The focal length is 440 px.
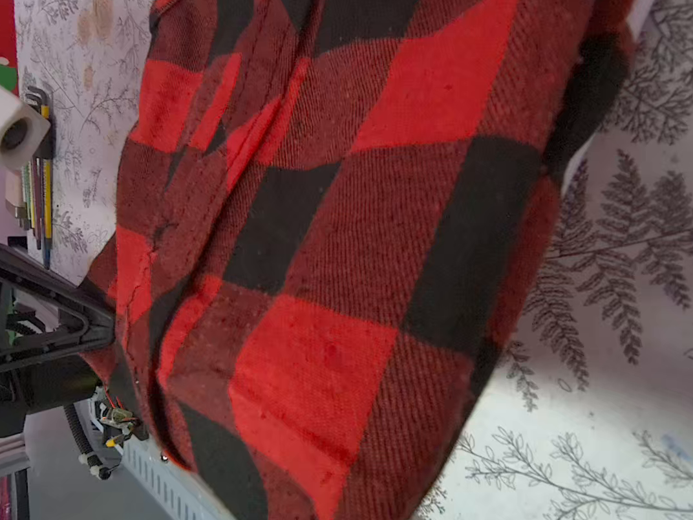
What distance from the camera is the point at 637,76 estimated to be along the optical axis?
0.133m

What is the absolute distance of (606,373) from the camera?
0.141m

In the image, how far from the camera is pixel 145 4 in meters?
0.319

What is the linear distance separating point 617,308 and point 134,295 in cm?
19.0

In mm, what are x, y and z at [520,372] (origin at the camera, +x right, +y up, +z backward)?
(64, -39, -159)

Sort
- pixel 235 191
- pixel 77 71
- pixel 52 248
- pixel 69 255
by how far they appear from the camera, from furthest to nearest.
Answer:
1. pixel 52 248
2. pixel 69 255
3. pixel 77 71
4. pixel 235 191

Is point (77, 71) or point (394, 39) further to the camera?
point (77, 71)

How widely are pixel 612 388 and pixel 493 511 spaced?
0.221 ft

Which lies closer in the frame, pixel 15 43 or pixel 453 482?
pixel 453 482

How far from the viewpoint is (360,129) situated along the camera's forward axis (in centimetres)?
12.8

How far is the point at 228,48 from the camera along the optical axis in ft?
0.661

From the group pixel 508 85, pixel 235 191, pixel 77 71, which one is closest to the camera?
pixel 508 85

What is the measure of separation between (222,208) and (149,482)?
298 millimetres

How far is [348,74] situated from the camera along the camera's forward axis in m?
0.143

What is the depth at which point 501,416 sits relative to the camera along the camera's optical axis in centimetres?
16.4

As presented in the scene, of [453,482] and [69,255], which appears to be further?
[69,255]

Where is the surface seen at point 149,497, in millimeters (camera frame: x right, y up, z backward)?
(-171, -193, -364)

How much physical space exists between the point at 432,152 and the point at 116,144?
0.342m

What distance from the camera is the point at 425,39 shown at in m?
0.125

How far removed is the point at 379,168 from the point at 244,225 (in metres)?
0.061

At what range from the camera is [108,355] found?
212 mm

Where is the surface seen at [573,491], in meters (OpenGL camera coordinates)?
(0.080, -0.077, -0.148)

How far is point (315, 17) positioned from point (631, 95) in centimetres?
11.0
